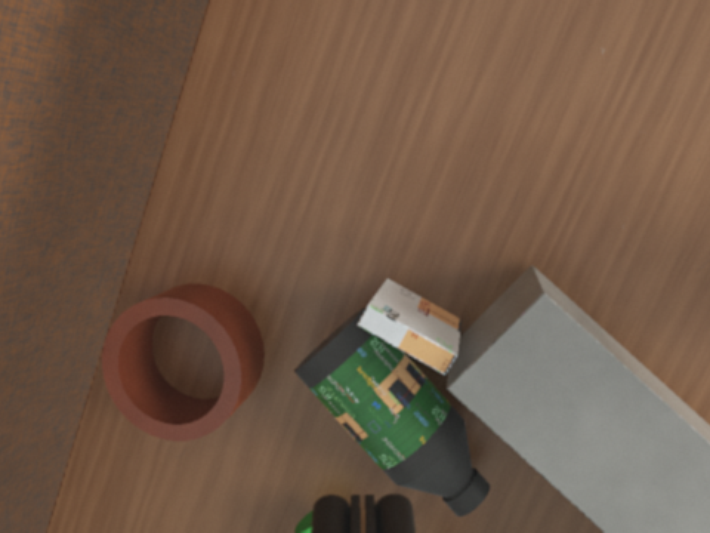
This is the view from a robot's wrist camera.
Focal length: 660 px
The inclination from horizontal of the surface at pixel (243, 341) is 90 degrees.
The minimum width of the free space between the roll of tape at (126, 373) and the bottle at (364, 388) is 3.2 cm.
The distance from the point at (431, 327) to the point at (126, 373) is 21.7 cm.
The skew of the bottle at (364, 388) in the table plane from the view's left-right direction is 47 degrees.
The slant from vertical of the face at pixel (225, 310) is 0 degrees.
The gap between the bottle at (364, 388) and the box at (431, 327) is 0.6 cm.
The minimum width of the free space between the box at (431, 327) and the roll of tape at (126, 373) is 9.1 cm.
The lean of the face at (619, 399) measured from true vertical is 90 degrees.
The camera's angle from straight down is 15 degrees.
